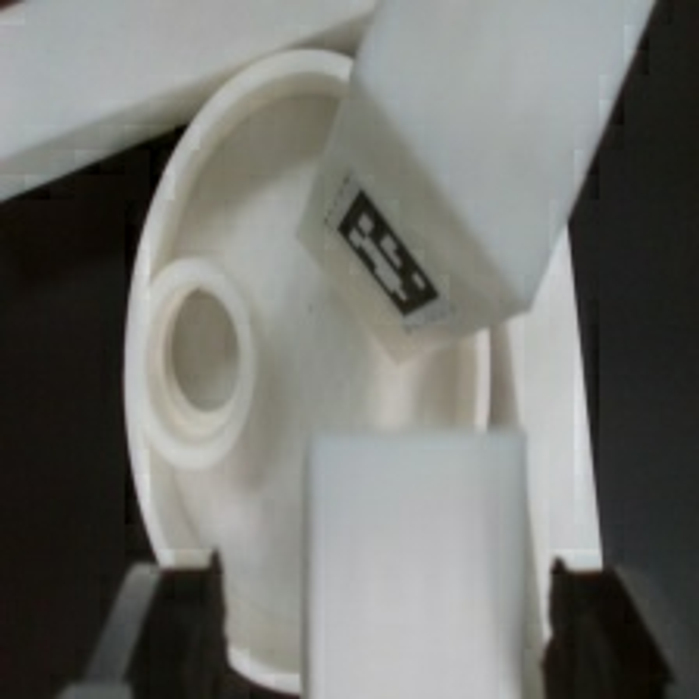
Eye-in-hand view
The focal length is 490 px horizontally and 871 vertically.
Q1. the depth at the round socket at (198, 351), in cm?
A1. Approx. 15.3 cm

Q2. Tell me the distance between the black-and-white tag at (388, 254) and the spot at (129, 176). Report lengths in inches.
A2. Approx. 3.8 in

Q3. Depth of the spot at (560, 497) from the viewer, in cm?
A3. Approx. 14.6 cm

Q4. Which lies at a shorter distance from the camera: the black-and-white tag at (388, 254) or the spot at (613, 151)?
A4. The black-and-white tag at (388, 254)

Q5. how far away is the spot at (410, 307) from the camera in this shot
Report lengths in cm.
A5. Approx. 11.0 cm

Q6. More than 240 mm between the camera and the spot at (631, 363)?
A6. Nope

